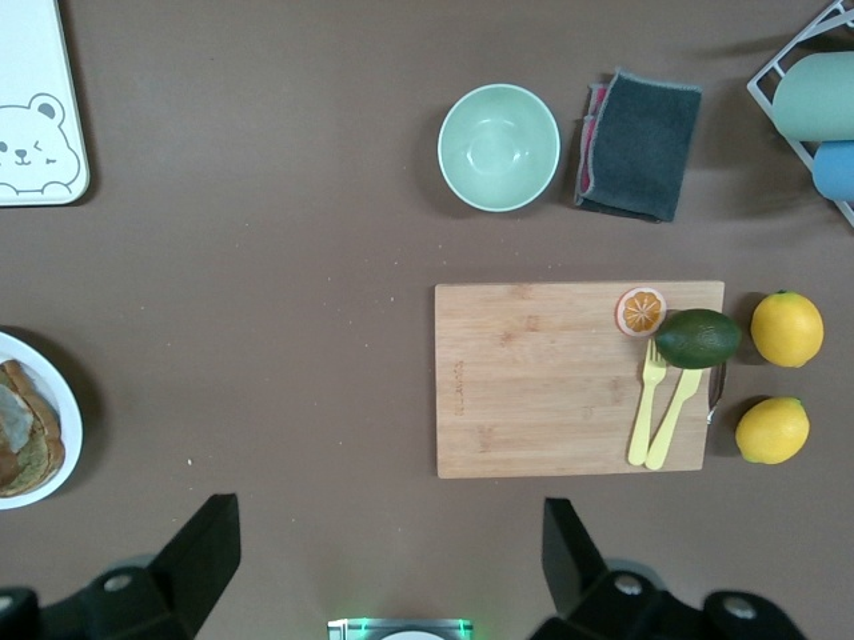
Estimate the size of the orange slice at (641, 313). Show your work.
Physical span ≈ 5.7 cm
Edges: (641, 287), (641, 336)
Span in the image = 336 - 287 = 49 px
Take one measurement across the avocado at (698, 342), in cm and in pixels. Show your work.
Physical span ≈ 6.4 cm
Edges: (698, 308), (698, 368)
Span in the image = 368 - 308 = 60 px
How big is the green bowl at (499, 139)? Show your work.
Physical span ≈ 11.9 cm
Edges: (455, 191), (543, 103)
Span in the image = √((543 - 455)² + (191 - 103)²) = 124 px
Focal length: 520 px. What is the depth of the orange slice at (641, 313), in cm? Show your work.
Depth = focal length · physical span / span in the image = 520 · 5.7 / 49 = 60.5 cm
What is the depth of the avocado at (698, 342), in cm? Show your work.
Depth = focal length · physical span / span in the image = 520 · 6.4 / 60 = 55.5 cm
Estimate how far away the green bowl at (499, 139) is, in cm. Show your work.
Depth = focal length · physical span / span in the image = 520 · 11.9 / 124 = 49.9 cm
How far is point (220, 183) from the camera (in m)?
0.557
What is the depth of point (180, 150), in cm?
54.8
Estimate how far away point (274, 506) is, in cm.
64.9
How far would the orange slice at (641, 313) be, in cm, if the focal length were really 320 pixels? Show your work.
Depth = focal length · physical span / span in the image = 320 · 5.7 / 49 = 37.2 cm
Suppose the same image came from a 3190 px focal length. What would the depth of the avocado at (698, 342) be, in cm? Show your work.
Depth = focal length · physical span / span in the image = 3190 · 6.4 / 60 = 340.3 cm
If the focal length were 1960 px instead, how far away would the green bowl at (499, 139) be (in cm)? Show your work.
Depth = focal length · physical span / span in the image = 1960 · 11.9 / 124 = 188.1 cm
